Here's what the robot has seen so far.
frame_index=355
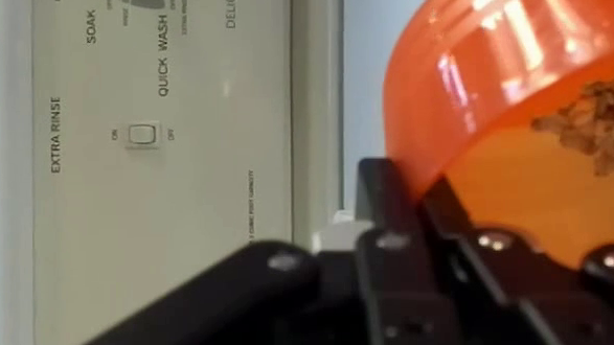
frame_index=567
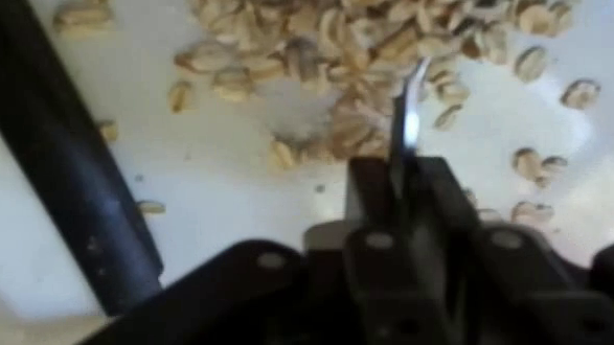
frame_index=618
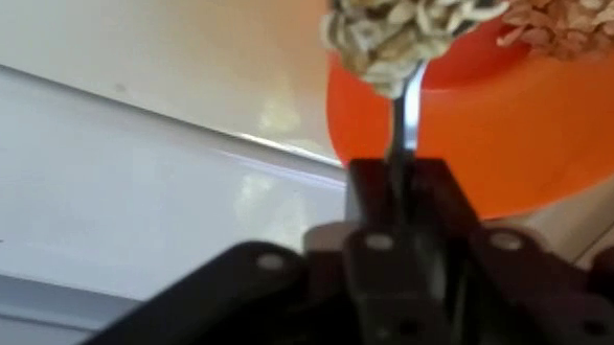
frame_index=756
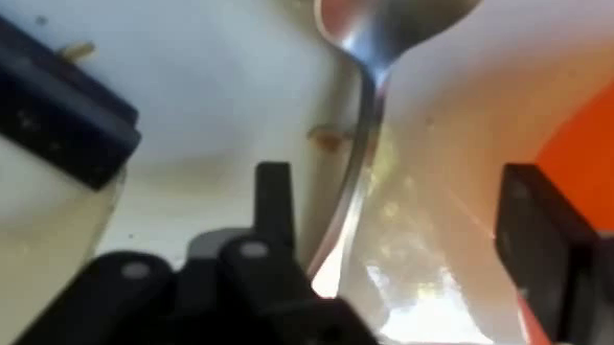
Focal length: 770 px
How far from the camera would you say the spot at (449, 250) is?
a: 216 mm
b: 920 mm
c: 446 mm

a

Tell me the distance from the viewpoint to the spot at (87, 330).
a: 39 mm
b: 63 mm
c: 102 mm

c

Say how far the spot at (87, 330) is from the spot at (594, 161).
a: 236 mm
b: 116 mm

b

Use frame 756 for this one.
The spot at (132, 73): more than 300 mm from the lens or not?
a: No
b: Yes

a

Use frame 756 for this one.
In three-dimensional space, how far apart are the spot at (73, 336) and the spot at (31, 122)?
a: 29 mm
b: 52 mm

b

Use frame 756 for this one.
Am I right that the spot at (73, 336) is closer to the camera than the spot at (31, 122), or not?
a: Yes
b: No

a

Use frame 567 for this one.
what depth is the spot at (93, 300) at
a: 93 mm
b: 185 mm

b

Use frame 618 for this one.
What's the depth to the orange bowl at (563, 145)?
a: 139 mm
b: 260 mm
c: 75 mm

b

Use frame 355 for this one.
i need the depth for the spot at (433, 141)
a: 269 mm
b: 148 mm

b

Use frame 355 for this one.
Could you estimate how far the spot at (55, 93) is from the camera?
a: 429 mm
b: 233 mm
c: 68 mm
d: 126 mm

a

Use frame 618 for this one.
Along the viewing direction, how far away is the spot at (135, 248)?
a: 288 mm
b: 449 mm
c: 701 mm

a

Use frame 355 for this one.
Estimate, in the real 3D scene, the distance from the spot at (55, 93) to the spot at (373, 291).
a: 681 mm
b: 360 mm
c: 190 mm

b

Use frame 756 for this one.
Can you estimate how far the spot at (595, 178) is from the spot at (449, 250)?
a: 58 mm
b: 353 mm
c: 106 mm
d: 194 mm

a

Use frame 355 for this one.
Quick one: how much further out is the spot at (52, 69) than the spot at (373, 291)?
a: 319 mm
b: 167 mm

a

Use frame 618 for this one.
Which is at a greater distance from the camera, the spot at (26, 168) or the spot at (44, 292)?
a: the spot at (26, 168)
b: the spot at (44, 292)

b

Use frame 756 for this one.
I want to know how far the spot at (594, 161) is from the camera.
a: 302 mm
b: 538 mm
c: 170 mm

c

